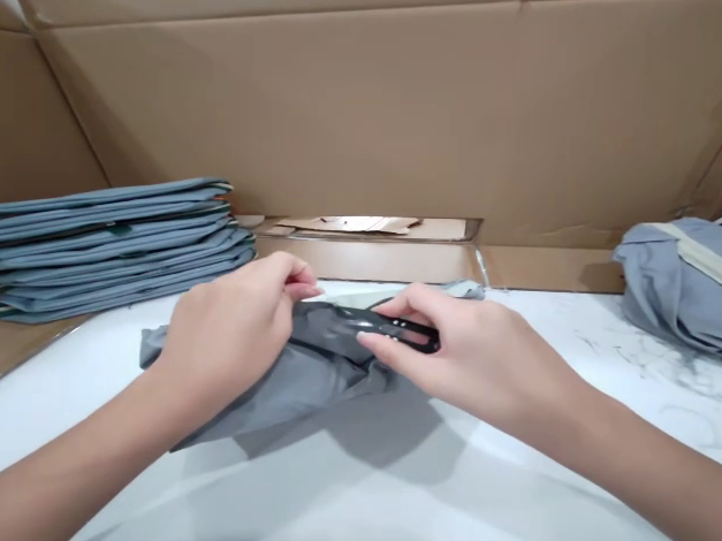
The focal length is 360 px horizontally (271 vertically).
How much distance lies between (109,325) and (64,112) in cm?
50.4

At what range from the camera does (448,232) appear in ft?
2.363

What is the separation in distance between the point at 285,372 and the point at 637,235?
0.495 m

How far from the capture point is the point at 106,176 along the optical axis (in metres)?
0.703

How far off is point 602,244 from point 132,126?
0.873 meters

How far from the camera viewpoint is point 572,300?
0.491m

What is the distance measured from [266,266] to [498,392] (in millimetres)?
148

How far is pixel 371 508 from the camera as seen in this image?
0.821 ft

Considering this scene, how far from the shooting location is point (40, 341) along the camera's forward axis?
449mm

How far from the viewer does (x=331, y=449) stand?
0.295 meters

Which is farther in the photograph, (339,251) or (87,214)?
(339,251)

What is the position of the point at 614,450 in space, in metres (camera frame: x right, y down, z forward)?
(0.109, 0.103, 0.152)

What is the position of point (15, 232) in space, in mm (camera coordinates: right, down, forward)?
(-431, -63, 459)

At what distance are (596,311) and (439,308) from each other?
1.258 ft

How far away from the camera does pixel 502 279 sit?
548 mm

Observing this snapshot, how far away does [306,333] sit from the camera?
0.257m

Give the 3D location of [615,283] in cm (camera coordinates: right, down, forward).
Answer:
(37.0, 2.6, 51.5)

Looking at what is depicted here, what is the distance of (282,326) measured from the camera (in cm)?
21.7

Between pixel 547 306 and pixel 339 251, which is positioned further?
pixel 339 251

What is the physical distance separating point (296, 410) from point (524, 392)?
0.140 m
